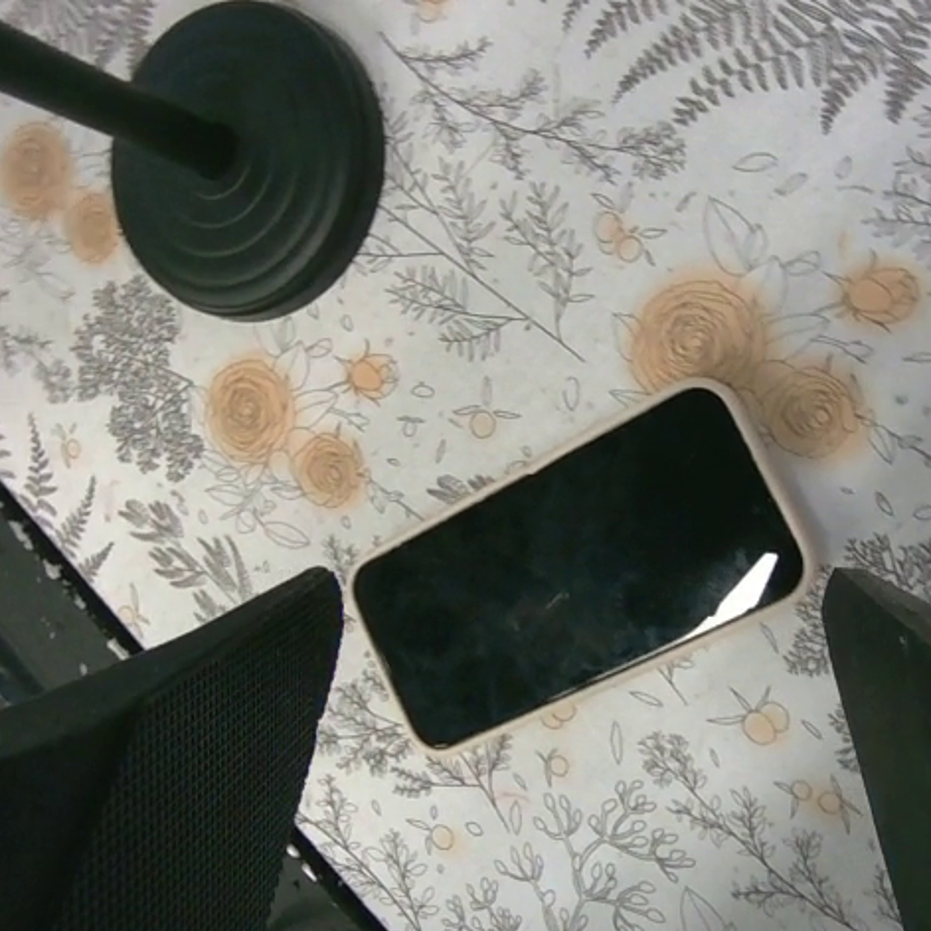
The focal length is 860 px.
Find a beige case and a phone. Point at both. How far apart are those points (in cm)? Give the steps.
Beige case: pixel (694, 641), depth ≈ 25.9 cm
Phone: pixel (572, 578), depth ≈ 27.2 cm
Gap in the image plane ≈ 4.1 cm
Depth gap = 27.2 - 25.9 = 1.3 cm
Total distance = √(gap in the image plane² + depth gap²) = √(4.1² + 1.3²) = 4.3 cm
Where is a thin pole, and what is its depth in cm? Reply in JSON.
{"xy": [107, 107], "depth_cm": 25.3}
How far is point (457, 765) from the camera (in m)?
0.301
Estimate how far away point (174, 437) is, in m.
0.334
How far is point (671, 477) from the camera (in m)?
0.260
